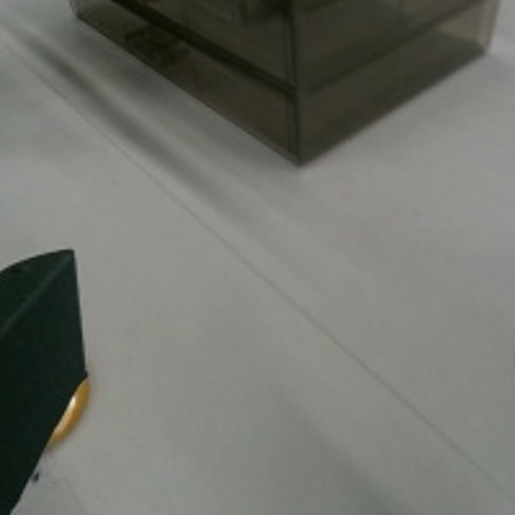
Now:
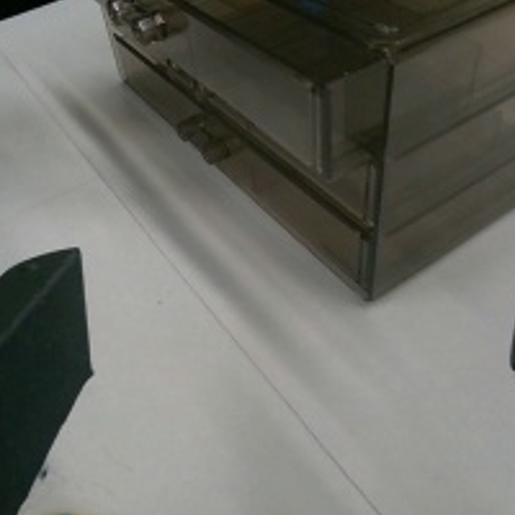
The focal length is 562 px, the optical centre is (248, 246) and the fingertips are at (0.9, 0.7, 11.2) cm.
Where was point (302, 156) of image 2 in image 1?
[221, 10]
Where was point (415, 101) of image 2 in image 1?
out of view
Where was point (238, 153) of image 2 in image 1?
[182, 57]
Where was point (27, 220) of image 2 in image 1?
[1, 159]
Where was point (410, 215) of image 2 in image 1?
[328, 75]
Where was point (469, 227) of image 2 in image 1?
[389, 102]
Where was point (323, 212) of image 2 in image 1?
[252, 87]
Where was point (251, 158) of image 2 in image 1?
[192, 57]
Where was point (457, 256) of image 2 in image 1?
[379, 129]
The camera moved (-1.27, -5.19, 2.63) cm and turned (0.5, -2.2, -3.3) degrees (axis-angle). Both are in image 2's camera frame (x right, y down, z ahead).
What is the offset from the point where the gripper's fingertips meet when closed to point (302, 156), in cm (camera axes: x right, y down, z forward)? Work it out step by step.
Same point in image 1: (221, 10)
Lens distortion: small
Without the rotation = (221, 10) rotated by (-0.5, 2.2, 3.3) degrees = (256, 15)
Shift in y = 15 - 156 = -141 px
Pixels from centre = 15 - 246 = -231 px
Depth = (focal length * move down - pixels from centre * move ahead) / shift = (562 * (-5.19) - (-231) * 2.63) / (-141) = (-2916.78 - (-607.53)) / (-141) = -2309.25 / (-141) = 16.4 cm
Right of the camera = (x - centre x) * depth / focal length = (302 - 248) * 16.4 / 562 = 1.6 cm
Down from the camera = (y - centre y) * depth / focal length = (156 - 246) * 16.4 / 562 = -2.6 cm
Offset = (right, down, depth) - fingertips = (1.6, -2.6, 16.4) - (0.9, 0.7, 11.2) = (0.7, -3.3, 5.2) cm
Would closing now pinch that exact spot? no
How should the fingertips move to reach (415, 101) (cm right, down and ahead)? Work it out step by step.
Same point in image 1: out of view, so can't triangulate
Depth by eye ≈ 15.9 cm
Right of the camera = (x - centre x) * depth / focal length = (415 - 248) * 15.9 / 562 = 4.7 cm
Down from the camera = (y - centre y) * depth / focal length = (101 - 246) * 15.9 / 562 = -4.1 cm
Offset = (right, down, depth) - fingertips = (4.7, -4.1, 15.9) - (0.9, 0.7, 11.2) = (3.8, -4.8, 4.7) cm
Would closing now pinch that exact spot? no
